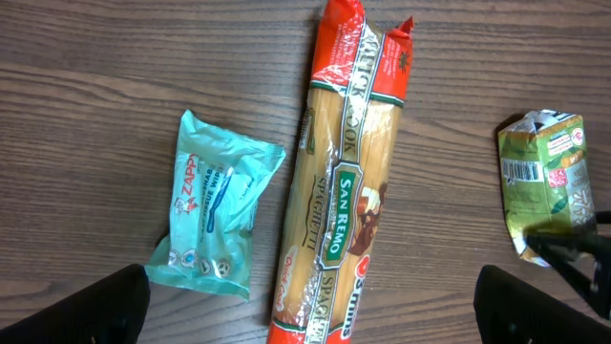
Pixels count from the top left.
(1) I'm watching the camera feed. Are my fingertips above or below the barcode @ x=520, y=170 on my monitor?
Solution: below
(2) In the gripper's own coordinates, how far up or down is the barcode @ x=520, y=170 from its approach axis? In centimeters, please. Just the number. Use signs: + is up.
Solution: -4.7
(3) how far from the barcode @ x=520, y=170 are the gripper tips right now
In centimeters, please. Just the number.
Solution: 26.4
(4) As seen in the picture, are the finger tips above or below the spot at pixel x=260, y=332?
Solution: above
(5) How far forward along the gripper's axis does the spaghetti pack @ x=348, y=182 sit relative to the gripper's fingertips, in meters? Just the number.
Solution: 0.126
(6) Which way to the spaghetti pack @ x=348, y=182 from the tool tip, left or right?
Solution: right
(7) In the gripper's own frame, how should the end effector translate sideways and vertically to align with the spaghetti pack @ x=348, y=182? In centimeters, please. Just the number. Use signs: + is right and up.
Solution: 3.0, -3.2
